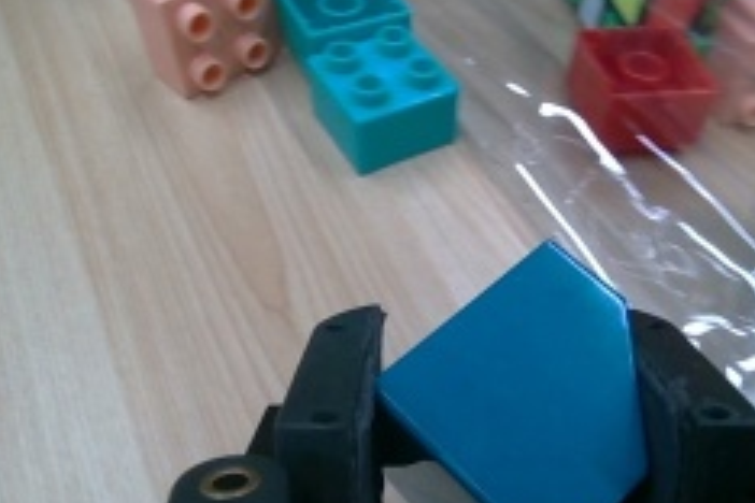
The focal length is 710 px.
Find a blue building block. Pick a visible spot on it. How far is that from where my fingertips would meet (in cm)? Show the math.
Where the fingertips would meet: at (487, 353), depth ≈ 11.2 cm
Blue building block: at (382, 88), depth ≈ 18.2 cm
Ahead = object depth - fingertip depth = 18.2 - 11.2 = 7.0 cm
Right of the fingertips ≈ -2.2 cm
Down from the fingertips ≈ -6.5 cm
Straight-line distance = sqrt(ahead^2 + right^2 + down^2) = sqrt(7.0^2 + (-2.2)^2 + (-6.5)^2) = 9.8 cm
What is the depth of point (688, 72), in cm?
19.5
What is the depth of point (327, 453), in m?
0.069
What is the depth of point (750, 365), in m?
0.164
